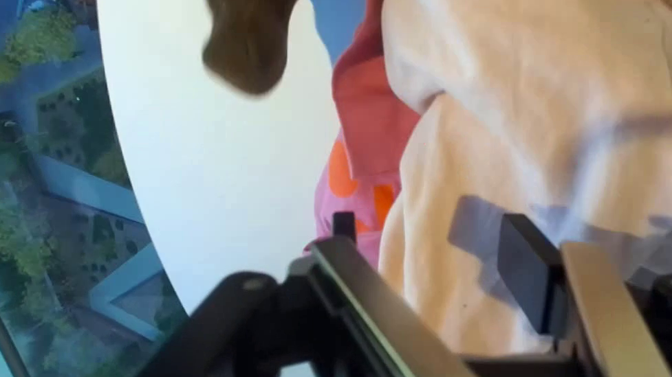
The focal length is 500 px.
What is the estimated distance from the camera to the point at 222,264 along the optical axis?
1.557ft

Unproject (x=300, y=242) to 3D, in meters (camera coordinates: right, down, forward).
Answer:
(-0.028, 0.044, 0.407)

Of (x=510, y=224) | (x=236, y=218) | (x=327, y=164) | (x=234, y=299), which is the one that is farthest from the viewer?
(x=236, y=218)

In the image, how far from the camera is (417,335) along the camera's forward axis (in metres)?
0.090

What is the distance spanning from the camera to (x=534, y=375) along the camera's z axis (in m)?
0.091

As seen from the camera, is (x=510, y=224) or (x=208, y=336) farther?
(x=510, y=224)

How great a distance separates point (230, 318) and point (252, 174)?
310 mm

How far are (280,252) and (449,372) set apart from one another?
35.1 cm

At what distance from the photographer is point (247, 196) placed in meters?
0.418

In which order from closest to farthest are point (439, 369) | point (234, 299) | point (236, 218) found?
point (439, 369)
point (234, 299)
point (236, 218)

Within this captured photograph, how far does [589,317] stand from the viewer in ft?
0.329

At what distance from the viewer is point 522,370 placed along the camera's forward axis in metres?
0.092

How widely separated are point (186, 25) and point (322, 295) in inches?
12.64

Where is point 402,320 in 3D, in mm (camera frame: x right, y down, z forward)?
(12, 25, 95)

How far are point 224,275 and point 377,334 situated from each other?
40.8 centimetres

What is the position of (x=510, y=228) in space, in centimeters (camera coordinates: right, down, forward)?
(5.6, 1.3, 16.2)

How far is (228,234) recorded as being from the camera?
453 mm

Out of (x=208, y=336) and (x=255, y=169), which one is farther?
(x=255, y=169)

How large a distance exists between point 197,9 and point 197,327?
1.049ft

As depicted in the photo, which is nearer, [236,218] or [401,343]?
[401,343]

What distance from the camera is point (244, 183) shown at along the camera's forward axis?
0.413 meters

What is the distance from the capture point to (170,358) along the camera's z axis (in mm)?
89

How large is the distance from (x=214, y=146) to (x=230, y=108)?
0.044 metres
